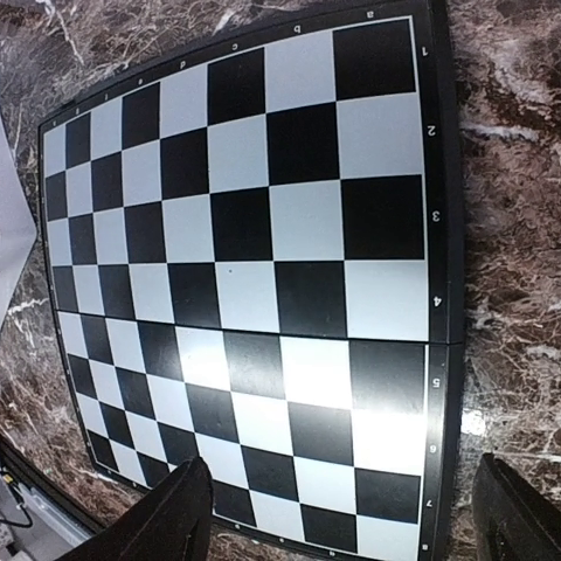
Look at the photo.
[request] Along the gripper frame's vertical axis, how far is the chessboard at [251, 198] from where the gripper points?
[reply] You'd move 1.9 in up.
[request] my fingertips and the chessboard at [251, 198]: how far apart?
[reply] Looks like 4.7 in.
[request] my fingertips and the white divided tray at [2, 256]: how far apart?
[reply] Looks like 12.7 in.
